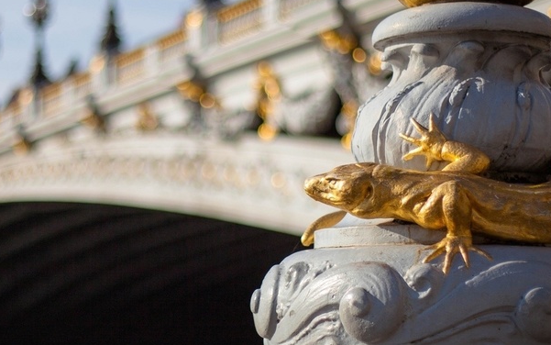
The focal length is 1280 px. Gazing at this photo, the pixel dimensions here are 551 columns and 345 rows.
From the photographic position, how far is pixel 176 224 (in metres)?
30.1

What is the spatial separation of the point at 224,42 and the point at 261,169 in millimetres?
2782

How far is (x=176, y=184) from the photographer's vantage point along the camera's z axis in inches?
835

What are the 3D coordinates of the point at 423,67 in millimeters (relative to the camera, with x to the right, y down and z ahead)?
(404, -289, 3549)

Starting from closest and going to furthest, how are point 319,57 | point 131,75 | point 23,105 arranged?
point 319,57
point 131,75
point 23,105

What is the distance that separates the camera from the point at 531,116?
11.2 ft

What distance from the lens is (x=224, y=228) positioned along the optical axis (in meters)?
28.3

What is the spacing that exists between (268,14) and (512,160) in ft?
52.9

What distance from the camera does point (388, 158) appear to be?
11.4 feet

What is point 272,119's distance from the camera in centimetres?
1947

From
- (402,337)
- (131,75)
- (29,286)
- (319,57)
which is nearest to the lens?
(402,337)

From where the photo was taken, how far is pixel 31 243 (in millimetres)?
34121

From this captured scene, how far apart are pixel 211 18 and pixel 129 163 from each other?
136 inches

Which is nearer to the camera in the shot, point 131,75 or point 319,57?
point 319,57

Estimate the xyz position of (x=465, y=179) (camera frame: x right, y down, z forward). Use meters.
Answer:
(0.47, 0.02, 3.21)

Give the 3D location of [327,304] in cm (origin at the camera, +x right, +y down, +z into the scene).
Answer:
(13, 32, 315)

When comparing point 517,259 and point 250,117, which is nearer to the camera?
point 517,259

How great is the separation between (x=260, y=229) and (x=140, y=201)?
18.8 ft

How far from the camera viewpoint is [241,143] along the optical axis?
19375mm

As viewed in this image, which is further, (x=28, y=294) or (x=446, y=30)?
(x=28, y=294)

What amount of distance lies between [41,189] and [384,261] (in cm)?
2422

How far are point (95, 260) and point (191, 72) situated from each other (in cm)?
1465

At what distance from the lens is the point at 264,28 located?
62.6ft
